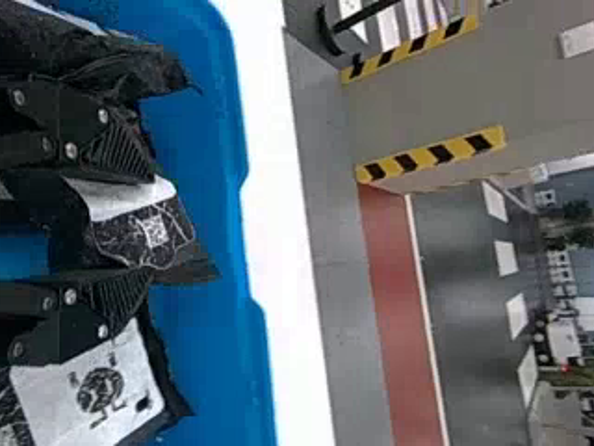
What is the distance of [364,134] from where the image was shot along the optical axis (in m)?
2.379

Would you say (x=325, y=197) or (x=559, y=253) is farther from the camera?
(x=559, y=253)

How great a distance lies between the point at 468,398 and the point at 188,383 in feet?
13.297

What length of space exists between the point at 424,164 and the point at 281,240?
6.454 ft

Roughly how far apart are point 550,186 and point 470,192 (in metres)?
7.829

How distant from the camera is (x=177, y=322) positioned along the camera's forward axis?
0.847 ft

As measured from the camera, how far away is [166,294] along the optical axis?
10.39 inches

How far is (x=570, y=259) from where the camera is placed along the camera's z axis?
11628 millimetres

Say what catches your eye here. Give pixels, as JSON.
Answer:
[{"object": "black packet", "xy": [145, 231]}]

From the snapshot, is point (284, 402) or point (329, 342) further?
point (329, 342)

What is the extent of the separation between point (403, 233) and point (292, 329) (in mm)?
2808

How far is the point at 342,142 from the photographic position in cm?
235.8

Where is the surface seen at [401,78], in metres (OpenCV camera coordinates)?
(0.586, -0.809, 2.277)

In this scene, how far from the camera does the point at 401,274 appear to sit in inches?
115.32

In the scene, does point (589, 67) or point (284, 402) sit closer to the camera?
point (284, 402)

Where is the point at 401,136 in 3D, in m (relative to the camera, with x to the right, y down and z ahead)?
(0.577, -0.478, 2.250)

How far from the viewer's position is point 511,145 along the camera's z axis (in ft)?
6.607

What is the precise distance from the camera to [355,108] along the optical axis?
2.430 meters
